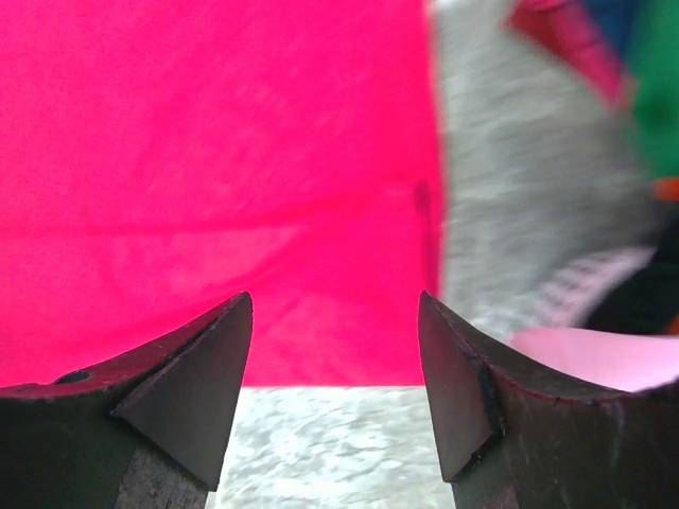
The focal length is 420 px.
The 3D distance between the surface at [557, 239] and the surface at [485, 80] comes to 10.4 cm.
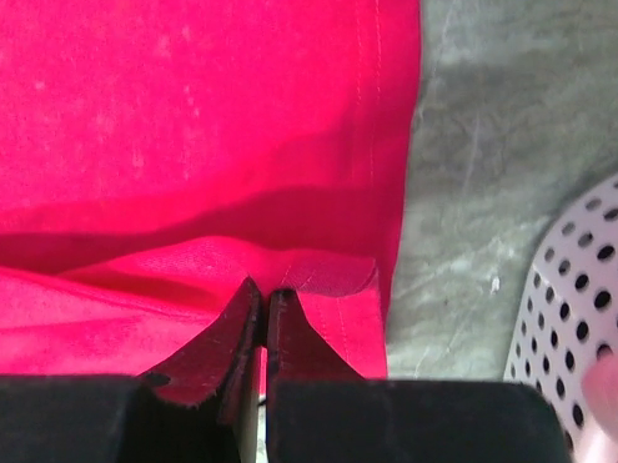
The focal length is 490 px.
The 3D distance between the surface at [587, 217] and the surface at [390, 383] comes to 16.6 cm.
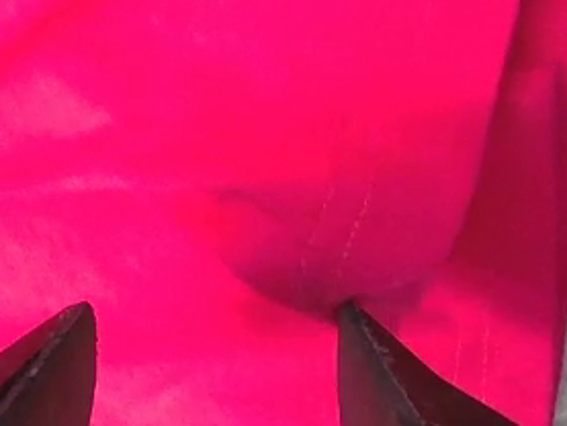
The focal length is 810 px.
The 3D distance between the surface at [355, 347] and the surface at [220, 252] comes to 6.3 cm.
